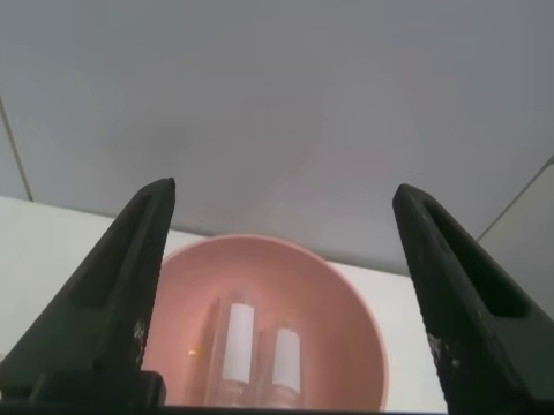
The bowl at (x=346, y=300) sits 24.5 centimetres from the camera.
The distance separating the bowl at (x=346, y=300) and the spot at pixel (x=181, y=97) is roughly 17.5 centimetres.
Depth-wise, of the spot at pixel (x=388, y=19) and the spot at pixel (x=366, y=170), the nearer is the spot at pixel (x=388, y=19).
Of the two, the spot at pixel (x=371, y=278) and the spot at pixel (x=181, y=97), the one nearest the camera is the spot at pixel (x=181, y=97).
